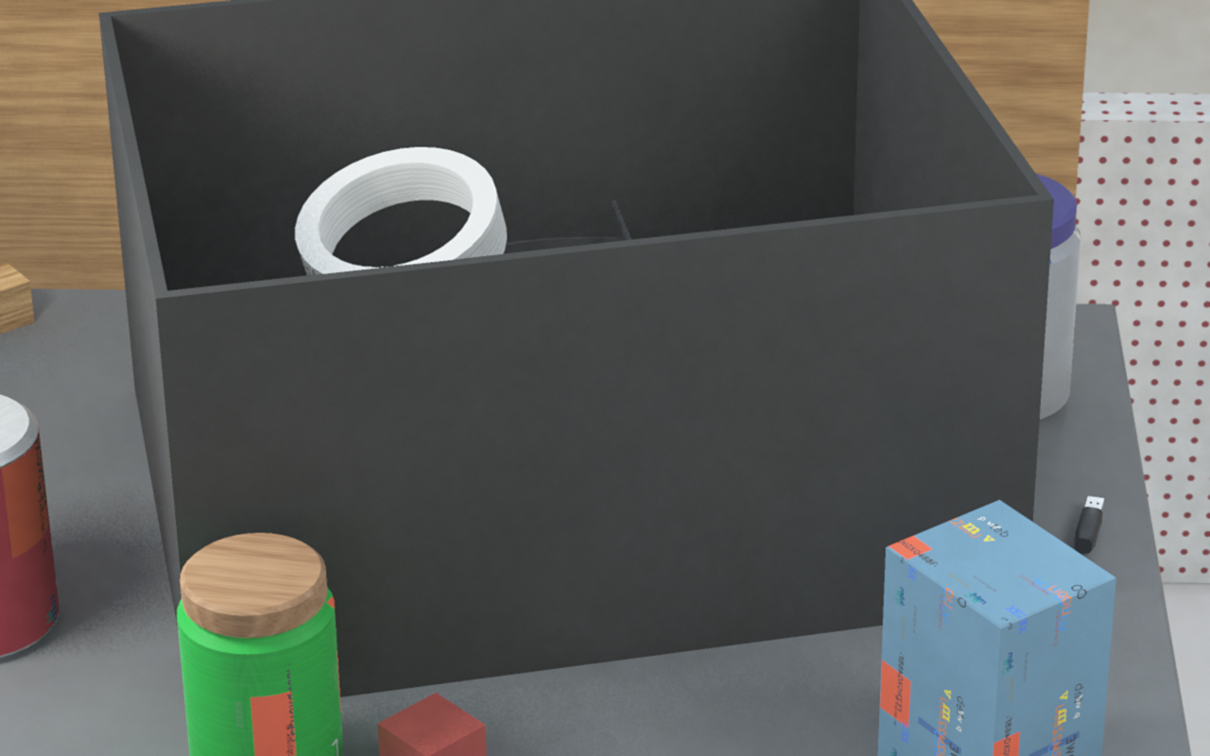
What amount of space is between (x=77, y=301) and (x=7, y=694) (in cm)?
37.1

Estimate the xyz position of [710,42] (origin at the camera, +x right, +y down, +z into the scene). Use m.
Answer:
(0.055, -0.176, 1.745)

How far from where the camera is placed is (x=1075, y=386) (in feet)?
5.829

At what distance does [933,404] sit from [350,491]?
270 mm

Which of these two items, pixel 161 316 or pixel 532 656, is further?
pixel 532 656

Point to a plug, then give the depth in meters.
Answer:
(1089, 525), 1.640 meters

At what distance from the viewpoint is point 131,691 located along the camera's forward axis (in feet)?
5.080

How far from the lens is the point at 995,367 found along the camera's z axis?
1.527 meters

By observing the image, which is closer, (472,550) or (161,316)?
(161,316)

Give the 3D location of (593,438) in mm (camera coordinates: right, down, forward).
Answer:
(-5, 27, 1500)

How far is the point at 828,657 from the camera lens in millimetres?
1566

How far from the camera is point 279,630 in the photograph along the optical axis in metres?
1.423

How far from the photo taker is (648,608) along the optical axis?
155.4 cm

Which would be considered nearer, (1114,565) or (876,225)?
(876,225)

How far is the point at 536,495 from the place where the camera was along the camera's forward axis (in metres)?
1.509

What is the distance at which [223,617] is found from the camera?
4.651 ft

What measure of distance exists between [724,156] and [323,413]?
39.2 cm

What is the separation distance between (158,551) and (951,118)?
0.443m
